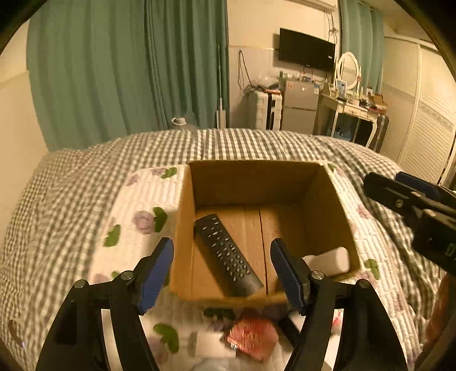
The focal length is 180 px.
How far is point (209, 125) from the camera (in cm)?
212.6
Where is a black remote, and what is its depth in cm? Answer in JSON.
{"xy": [235, 274], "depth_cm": 23.3}
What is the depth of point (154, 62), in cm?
149.1
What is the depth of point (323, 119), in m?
1.765
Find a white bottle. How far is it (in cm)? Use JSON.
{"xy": [333, 263], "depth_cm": 16.2}
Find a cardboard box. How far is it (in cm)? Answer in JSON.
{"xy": [262, 200], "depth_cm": 32.1}
